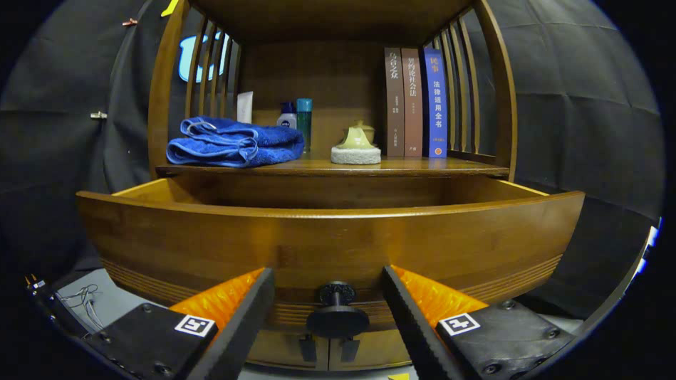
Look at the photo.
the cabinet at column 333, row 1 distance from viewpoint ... 317 mm.
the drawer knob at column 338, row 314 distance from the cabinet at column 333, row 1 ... 550 mm.
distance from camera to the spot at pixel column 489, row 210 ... 138 mm.
